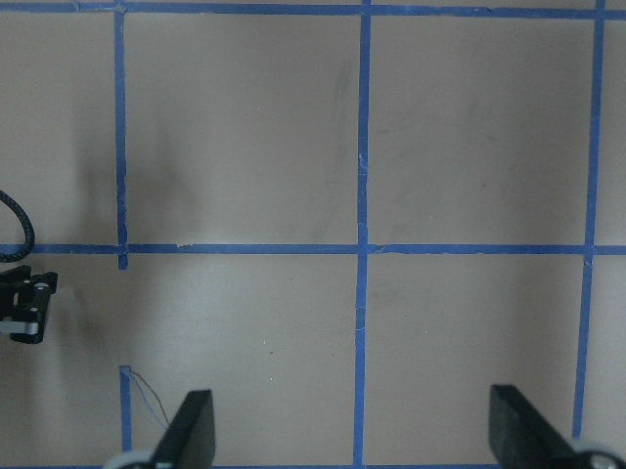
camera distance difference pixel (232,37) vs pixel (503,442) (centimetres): 31
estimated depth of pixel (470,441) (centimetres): 49
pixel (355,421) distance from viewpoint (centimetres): 49
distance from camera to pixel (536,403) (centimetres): 49
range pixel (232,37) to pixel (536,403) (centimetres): 50
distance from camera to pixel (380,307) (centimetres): 48
